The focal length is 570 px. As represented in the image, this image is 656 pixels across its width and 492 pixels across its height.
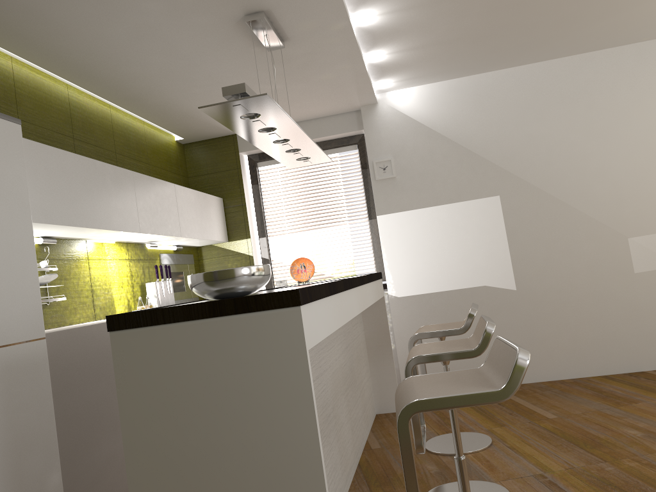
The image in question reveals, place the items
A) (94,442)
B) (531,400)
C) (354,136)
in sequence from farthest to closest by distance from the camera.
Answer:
(354,136)
(531,400)
(94,442)

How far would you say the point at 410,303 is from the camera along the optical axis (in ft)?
16.8

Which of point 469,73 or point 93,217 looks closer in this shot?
point 93,217

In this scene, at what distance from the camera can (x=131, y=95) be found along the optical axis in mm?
4131

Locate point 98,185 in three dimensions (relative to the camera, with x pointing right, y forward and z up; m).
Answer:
(-1.39, 3.45, 0.37)

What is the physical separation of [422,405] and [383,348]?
2.87m

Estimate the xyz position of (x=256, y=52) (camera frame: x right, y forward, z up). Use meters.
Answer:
(-0.46, 3.69, 1.26)

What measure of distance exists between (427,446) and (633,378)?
2102 mm

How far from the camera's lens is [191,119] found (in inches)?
193

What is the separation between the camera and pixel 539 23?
4.11 m

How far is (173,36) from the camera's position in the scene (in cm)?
331

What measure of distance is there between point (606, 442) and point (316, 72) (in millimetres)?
3089

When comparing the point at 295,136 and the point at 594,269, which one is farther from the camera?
the point at 594,269

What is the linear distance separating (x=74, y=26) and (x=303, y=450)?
2549mm

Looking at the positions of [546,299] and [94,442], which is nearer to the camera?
[94,442]

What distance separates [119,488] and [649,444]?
9.39 feet

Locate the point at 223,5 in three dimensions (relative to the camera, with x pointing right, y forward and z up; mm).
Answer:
(-558, 3029, 1282)

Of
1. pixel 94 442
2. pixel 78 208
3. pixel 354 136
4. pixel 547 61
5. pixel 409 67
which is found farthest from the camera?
pixel 354 136

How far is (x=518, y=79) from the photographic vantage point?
16.4 feet

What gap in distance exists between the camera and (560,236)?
490cm

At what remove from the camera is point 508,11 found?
151 inches

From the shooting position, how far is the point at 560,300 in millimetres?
4888

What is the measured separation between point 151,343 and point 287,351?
1.50 ft
